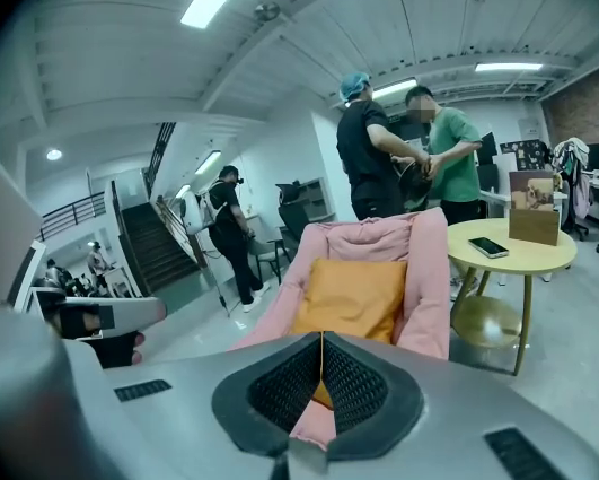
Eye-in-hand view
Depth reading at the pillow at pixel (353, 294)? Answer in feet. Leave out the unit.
1.7
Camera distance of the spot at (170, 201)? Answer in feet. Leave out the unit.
16.8
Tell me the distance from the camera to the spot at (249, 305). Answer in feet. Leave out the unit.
6.3
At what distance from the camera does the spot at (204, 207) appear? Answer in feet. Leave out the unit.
5.2
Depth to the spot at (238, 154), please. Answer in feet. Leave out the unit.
11.6
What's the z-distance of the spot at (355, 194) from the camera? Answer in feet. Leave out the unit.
3.2
